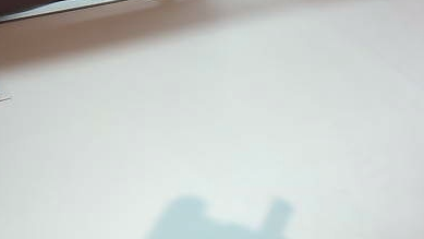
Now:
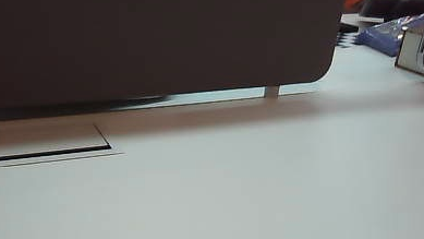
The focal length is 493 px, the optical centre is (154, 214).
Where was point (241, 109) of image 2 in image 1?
[135, 15]
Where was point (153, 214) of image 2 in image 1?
[50, 191]
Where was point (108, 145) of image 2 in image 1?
out of view
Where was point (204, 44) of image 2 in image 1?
out of view
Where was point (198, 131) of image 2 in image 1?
[90, 56]
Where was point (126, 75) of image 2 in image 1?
out of view
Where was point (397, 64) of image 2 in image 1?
out of view
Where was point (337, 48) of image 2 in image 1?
out of view
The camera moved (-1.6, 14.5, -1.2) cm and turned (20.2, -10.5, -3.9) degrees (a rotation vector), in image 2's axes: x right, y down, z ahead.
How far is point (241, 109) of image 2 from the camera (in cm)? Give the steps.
In image 1: (135, 15)
Lens distortion: small
Without the rotation = (135, 15) rotated by (-20.2, 10.5, 3.9) degrees = (232, 200)
Parallax in y = 200 - 109 = 91 px
Pixels from centre = 200 - 214 = -14 px
Depth = (focal length × move down - pixels from centre × move ahead) / parallax = (493 × 14.5 - (-14) × (-1.2)) / 91 = (7148.5 - 16.8) / 91 = 7131.7 / 91 = 78.4 cm
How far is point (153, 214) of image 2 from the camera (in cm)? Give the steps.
In image 1: (50, 191)
Lens distortion: small
Without the rotation = (50, 191) rotated by (-20.2, 10.5, 3.9) degrees = (136, 364)
Parallax in y = 364 - 214 = 150 px
Pixels from centre = 364 - 214 = 150 px
Depth = (focal length × move down - pixels from centre × move ahead) / parallax = (493 × 14.5 - 150 × (-1.2)) / 150 = (7148.5 - (-180)) / 150 = 7328.5 / 150 = 48.9 cm
